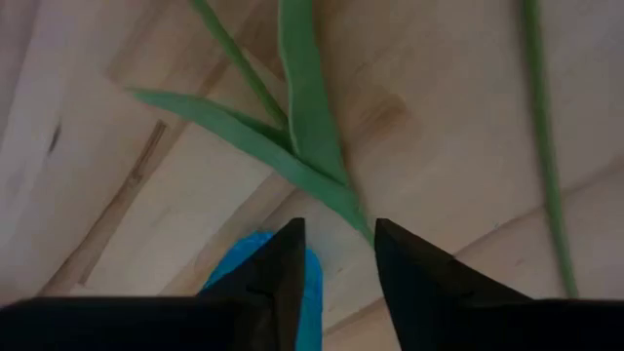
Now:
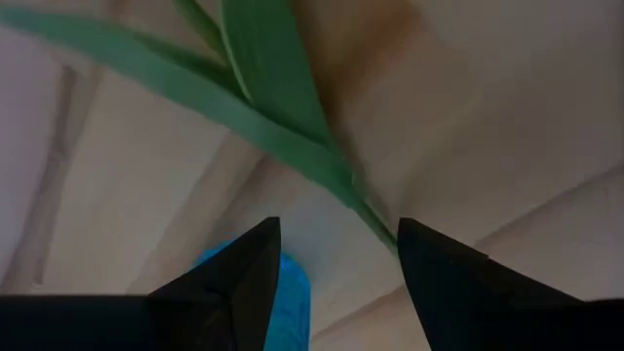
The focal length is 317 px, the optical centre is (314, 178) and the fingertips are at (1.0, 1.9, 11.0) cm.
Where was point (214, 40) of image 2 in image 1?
[277, 116]
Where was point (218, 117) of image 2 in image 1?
[271, 163]
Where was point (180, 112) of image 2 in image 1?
[239, 155]
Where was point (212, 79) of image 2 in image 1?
[275, 142]
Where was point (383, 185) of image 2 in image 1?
[378, 213]
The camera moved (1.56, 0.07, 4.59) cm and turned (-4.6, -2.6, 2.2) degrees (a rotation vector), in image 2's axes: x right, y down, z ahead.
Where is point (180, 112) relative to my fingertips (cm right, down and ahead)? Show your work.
Same point in image 1: (239, 155)
Lens distortion: small
With the camera's turn undone = (239, 155) rotated by (4.6, 2.6, -2.2) degrees = (252, 132)
Disparity in x = 252 − 180 = 72 px
Pixels from centre = 252 − 314 = -62 px
Depth = (focal length × move right − pixels from centre × move ahead) / disparity = (317 × 1.56 − (-62) × 4.59) / 72 = (494.52 − (-284.58)) / 72 = 779.1 / 72 = 10.8 cm
Right of the camera = (x − centre x) × depth / focal length = (180 − 314) × 10.8 / 317 = -4.6 cm
Down from the camera = (y − centre y) × depth / focal length = (112 − 178) × 10.8 / 317 = -2.2 cm
Offset = (right, down, depth) − fingertips = (-4.6, -2.2, 10.8) − (1.0, 1.9, 11.0) = (-5.6, -4.1, -0.2) cm
Would closing now pinch that exact spot? no
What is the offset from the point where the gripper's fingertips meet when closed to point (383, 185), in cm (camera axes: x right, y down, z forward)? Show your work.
Same point in image 1: (378, 213)
Lens distortion: small, but the parallax is too slight for a reliable depth
Estimated depth ≈ 11.2 cm
Right of the camera = (x − centre x) × depth / focal length = (383 − 314) × 11.2 / 317 = 2.4 cm
Down from the camera = (y − centre y) × depth / focal length = (185 − 178) × 11.2 / 317 = 0.2 cm
Offset = (right, down, depth) − fingertips = (2.4, 0.2, 11.2) − (1.0, 1.9, 11.0) = (1.4, -1.7, 0.2) cm
Would closing now pinch that exact spot? maybe
